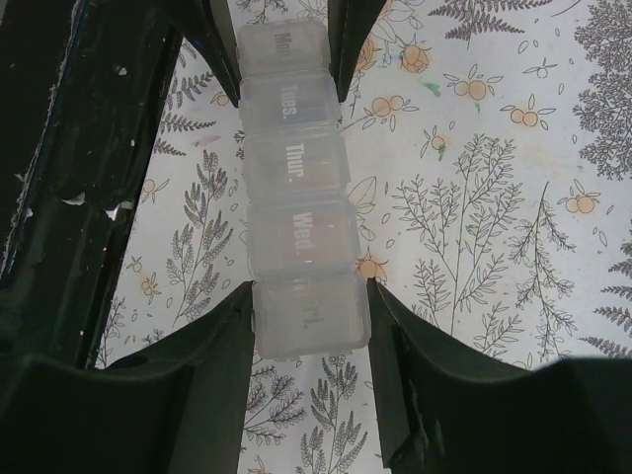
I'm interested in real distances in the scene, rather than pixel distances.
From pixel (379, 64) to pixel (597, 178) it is 149 mm.
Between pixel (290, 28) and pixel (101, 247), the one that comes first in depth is pixel (290, 28).
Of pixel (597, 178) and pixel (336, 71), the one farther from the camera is pixel (597, 178).
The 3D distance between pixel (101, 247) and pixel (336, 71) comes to 185 mm.
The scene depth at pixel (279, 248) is 143 mm.
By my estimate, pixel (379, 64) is 247 mm from the camera.
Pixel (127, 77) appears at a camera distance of 261 mm.
